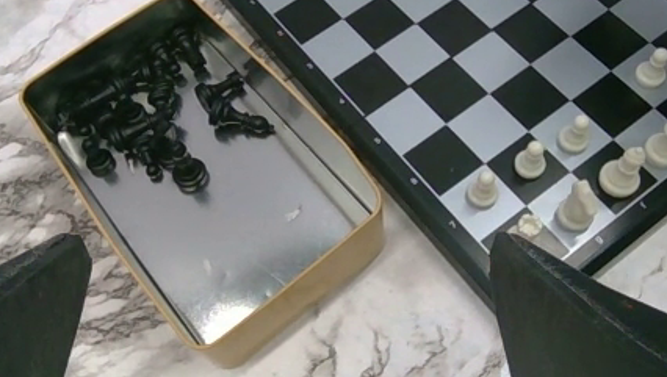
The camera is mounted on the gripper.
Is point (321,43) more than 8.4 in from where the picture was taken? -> yes
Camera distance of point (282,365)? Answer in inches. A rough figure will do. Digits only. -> 14
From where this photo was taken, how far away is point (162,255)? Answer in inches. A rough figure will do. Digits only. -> 15
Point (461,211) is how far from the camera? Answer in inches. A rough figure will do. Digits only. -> 14
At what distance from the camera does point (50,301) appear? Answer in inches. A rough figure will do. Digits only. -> 5
